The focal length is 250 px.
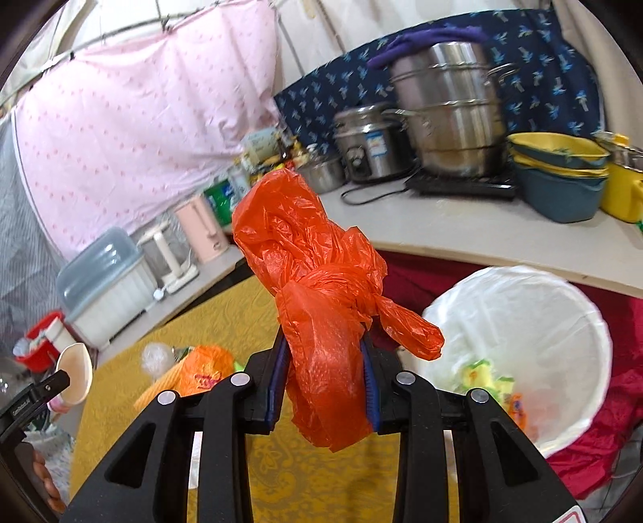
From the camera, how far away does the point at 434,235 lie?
16.01 inches

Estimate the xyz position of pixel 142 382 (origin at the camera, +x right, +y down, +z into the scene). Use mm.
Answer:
(-368, 228, 370)

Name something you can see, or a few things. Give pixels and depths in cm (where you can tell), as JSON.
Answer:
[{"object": "white-lined trash bin", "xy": [523, 314], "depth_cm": 28.2}, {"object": "yellow foam net", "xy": [161, 386]}, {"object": "knotted orange plastic bag", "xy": [318, 322], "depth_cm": 10.0}, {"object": "clear plastic wad", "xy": [155, 356]}, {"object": "orange printed bag", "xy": [205, 370], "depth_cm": 25.4}, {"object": "counter", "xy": [462, 233], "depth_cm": 38.2}]

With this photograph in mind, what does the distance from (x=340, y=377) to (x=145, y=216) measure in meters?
1.068

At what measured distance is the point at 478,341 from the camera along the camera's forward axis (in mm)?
329

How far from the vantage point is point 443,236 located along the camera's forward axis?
0.392 metres

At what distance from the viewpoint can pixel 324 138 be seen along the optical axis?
3.701ft

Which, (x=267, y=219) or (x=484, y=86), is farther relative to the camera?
(x=484, y=86)

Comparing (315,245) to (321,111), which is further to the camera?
(321,111)

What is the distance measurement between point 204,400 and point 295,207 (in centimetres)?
11.2

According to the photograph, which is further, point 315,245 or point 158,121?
point 158,121

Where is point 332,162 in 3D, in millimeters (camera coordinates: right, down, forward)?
(31, -376, 812)

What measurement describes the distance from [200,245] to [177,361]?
24.70 inches

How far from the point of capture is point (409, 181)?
0.559 metres

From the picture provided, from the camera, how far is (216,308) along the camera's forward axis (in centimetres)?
50.8

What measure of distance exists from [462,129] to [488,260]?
0.291 metres

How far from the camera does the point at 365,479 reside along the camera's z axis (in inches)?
6.46

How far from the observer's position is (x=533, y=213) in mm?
352
